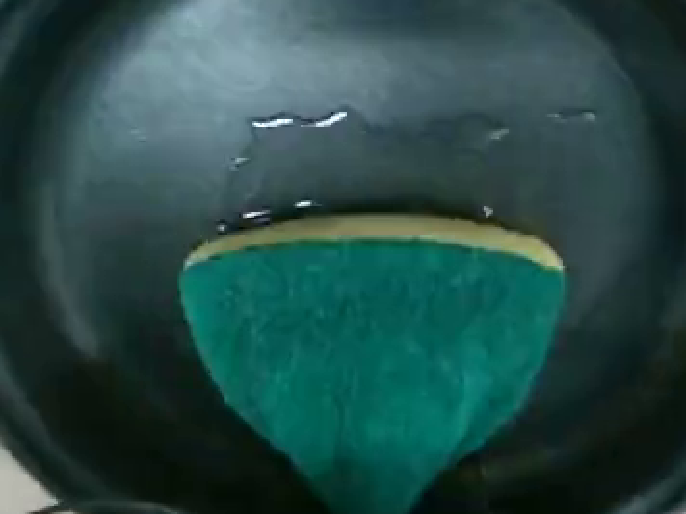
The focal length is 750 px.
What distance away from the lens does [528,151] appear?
147mm

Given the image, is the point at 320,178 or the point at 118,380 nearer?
the point at 320,178

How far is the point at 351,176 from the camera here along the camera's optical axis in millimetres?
153

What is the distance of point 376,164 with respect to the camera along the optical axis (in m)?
0.152

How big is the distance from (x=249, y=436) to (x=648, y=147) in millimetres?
114

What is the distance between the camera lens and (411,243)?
130 millimetres

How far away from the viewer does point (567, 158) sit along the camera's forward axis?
147mm

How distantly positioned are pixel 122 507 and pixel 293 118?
9.3 centimetres

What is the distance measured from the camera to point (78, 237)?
16.2 centimetres

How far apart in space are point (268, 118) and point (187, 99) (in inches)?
0.62

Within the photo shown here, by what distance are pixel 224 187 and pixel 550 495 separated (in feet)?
0.340

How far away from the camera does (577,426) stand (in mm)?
172

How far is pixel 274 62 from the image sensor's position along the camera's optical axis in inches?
5.66

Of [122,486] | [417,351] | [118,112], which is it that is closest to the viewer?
[417,351]

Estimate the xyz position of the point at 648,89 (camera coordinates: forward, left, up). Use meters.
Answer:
(0.136, -0.058, 0.032)

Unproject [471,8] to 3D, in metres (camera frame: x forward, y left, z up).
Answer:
(0.135, -0.024, 0.046)

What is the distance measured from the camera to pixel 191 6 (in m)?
0.139

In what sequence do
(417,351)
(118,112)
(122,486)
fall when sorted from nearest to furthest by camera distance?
(417,351)
(118,112)
(122,486)

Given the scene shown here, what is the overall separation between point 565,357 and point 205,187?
0.289 feet

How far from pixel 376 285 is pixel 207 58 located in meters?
0.055

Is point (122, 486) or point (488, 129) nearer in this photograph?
point (488, 129)

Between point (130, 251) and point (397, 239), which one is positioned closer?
point (397, 239)

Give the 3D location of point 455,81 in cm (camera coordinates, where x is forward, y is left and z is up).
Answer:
(14.2, -2.2, 3.4)
